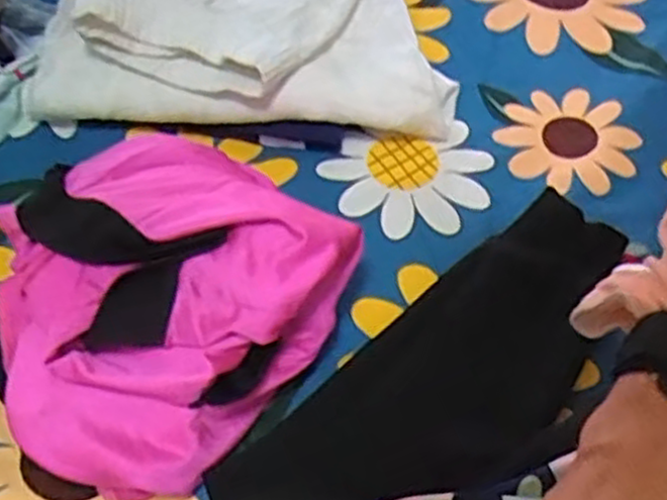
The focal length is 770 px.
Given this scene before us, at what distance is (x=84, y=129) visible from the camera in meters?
0.632

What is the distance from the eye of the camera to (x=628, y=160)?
22.54 inches

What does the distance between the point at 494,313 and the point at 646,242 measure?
0.445 feet

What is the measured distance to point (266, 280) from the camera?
16.76 inches

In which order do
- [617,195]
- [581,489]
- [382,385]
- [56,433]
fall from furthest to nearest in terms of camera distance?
1. [617,195]
2. [382,385]
3. [56,433]
4. [581,489]

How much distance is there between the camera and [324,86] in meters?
0.562

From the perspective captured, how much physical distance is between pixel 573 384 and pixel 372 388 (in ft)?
0.409

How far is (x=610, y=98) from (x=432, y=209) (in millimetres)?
184

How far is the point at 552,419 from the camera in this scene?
460mm

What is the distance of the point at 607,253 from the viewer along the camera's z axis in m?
0.502

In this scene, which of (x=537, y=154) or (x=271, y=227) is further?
(x=537, y=154)

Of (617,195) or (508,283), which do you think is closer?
(508,283)

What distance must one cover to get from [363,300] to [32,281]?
0.203 metres

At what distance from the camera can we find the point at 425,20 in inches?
26.73

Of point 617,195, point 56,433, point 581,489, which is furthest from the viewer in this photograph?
point 617,195

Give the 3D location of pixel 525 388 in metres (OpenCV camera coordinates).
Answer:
(0.117, 0.085, 0.470)

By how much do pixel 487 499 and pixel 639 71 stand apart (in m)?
0.394

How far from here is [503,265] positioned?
502 millimetres

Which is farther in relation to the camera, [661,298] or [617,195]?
[617,195]

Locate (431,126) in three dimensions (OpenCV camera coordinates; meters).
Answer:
(0.074, -0.093, 0.578)

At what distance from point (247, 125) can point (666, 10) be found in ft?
1.301

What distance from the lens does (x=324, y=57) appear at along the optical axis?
58.0 centimetres

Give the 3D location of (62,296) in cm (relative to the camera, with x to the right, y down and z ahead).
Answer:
(-15.5, 2.6, 45.6)
